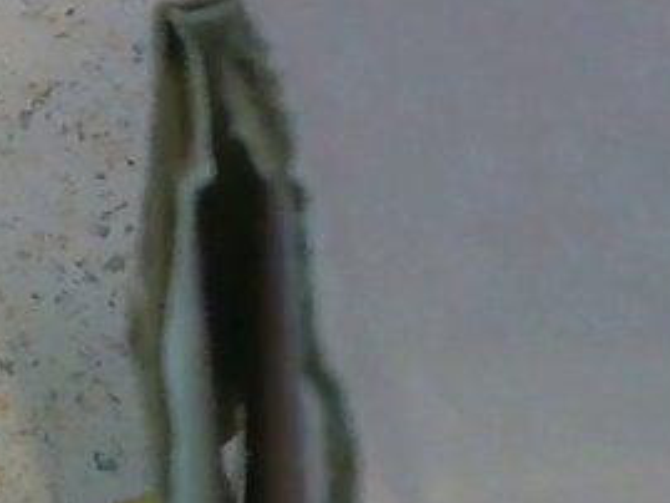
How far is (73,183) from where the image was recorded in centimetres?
17.6

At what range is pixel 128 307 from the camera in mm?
165

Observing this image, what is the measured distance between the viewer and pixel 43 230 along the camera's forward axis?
6.73 inches

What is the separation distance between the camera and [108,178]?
0.18 m

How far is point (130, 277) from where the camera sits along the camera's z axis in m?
0.17

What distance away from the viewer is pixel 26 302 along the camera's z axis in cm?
16.4

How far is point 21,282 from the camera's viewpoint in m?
0.17
